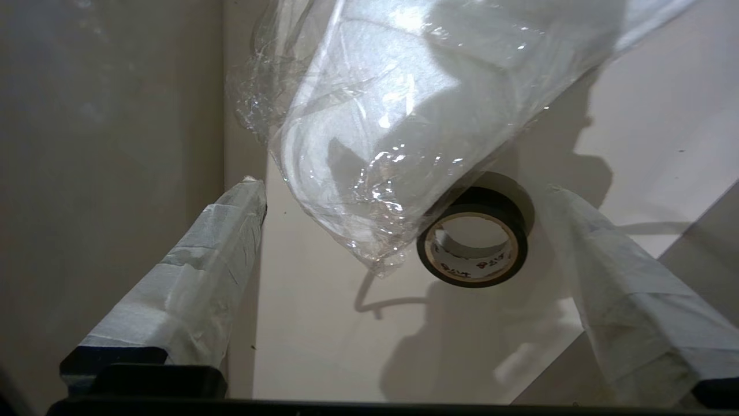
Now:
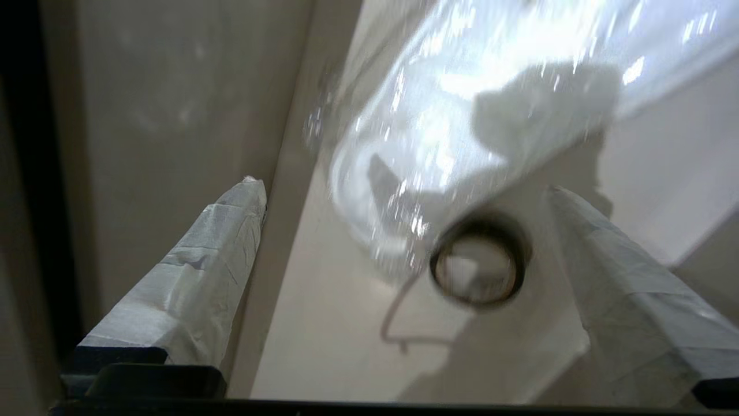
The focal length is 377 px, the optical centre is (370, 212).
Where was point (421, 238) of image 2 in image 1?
[401, 222]
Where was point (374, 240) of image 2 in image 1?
[346, 229]
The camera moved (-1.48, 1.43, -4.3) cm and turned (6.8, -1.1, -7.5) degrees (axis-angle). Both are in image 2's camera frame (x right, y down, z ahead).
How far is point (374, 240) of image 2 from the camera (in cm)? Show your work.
In image 1: (346, 229)
Lens distortion: small
With the camera's turn undone = (346, 229) rotated by (-6.8, 1.1, 7.5) degrees = (348, 271)
Shift in y = 271 - 240 = 31 px
Pixels from centre = 271 - 212 = 59 px
Depth = (focal length * move down - pixels from centre * move ahead) / shift = (377 * 1.43 - 59 * (-4.3)) / 31 = (539.11 - (-253.7)) / 31 = 792.81 / 31 = 25.6 cm
